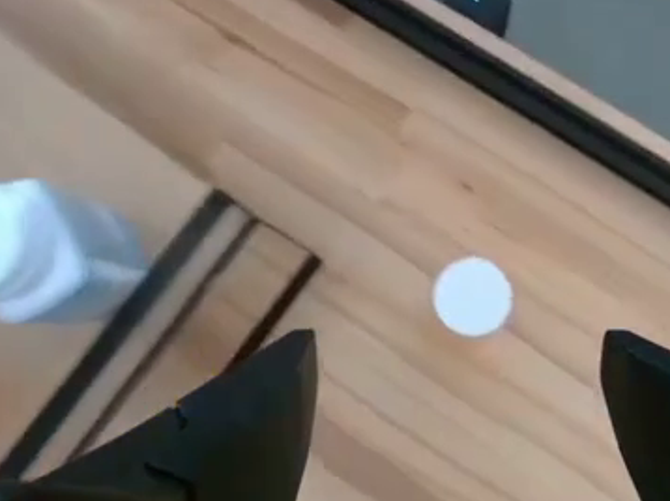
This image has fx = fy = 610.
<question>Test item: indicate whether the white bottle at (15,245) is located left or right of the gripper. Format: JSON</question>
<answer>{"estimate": "left"}</answer>
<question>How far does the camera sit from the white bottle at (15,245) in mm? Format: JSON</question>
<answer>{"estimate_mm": 197}</answer>
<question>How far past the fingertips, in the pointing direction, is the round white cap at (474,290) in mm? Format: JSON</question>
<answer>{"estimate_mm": 225}</answer>
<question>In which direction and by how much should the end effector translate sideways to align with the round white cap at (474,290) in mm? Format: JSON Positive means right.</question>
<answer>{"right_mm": 27}</answer>
